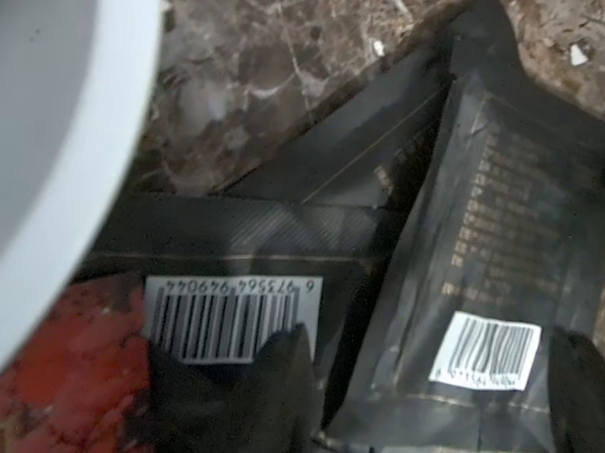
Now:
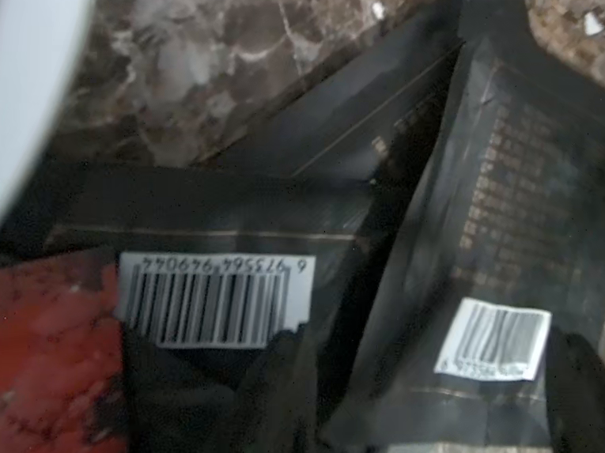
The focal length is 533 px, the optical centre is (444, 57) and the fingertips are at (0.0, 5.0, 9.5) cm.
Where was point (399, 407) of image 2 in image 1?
[396, 411]
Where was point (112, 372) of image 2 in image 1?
[140, 387]
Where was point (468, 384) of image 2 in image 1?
[461, 392]
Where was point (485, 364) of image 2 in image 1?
[477, 373]
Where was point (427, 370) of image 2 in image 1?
[422, 378]
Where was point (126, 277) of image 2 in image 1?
[151, 299]
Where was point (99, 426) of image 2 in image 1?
[128, 437]
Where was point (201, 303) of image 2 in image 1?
[219, 322]
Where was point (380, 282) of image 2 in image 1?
[377, 299]
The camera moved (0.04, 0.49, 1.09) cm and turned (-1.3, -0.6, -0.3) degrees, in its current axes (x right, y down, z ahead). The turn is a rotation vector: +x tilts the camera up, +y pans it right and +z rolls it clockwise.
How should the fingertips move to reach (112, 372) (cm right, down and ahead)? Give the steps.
Match in image 1: (140, 387)
Lens distortion: small
With the camera's turn undone = (140, 387) rotated by (1.3, 0.6, 0.3) degrees = (150, 367)
Shift in x = 150 - 112 = 38 px
Pixels from centre = 150 - 444 = -294 px
Depth = (focal length × move right - pixels from centre × move ahead) / shift = (533 × 0.04 - (-294) × 1.09) / 38 = (21.32 - (-320.46)) / 38 = 341.78 / 38 = 9.0 cm
Right of the camera ≈ -5.6 cm
Down from the camera ≈ 5.0 cm
From the fingertips = (right, down, depth) - fingertips = (-5.6, 5.0, 9.0) - (0.0, 5.0, 9.5) = (-5.6, 0.0, -0.5) cm
Between the fingers? no
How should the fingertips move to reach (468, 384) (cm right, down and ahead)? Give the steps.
Match in image 1: (461, 392)
Lens distortion: small
With the camera's turn undone = (461, 392) rotated by (1.3, 0.6, 0.3) degrees = (465, 376)
Shift in y = 376 - 384 = -8 px, too small to triangulate
Depth by eye ≈ 12.2 cm
Right of the camera ≈ 0.6 cm
Down from the camera ≈ 7.0 cm
From the fingertips = (right, down, depth) - fingertips = (0.6, 7.0, 12.2) - (0.0, 5.0, 9.5) = (0.6, 2.0, 2.7) cm
Between the fingers? no
